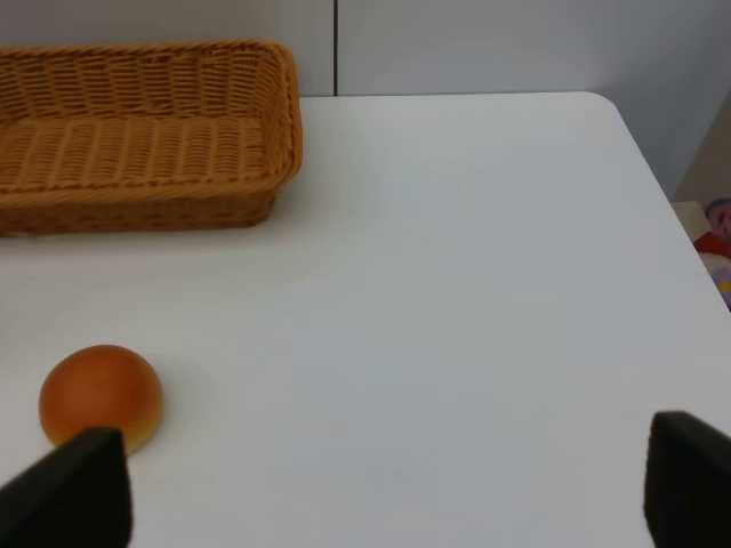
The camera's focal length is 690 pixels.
The depth of point (657, 77) is 69.2 centimetres.
The depth of point (618, 363) is 45.9 centimetres.
The depth of point (545, 531) is 37.9 centimetres.
The depth of point (294, 323) is 47.7 centimetres.
The depth of point (49, 409) is 37.8 centimetres.
The depth of point (173, 442) is 41.2 centimetres.
In this image, the depth of point (35, 339) is roughly 46.3 centimetres.
